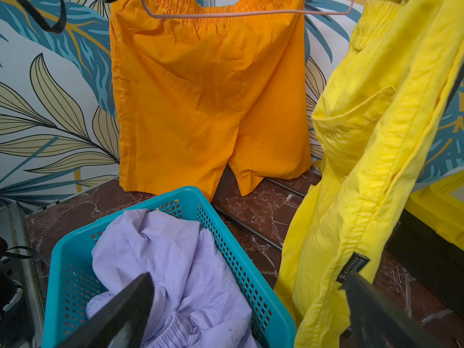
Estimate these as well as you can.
distance from fingertips to the teal basket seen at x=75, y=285: 14.6 inches.
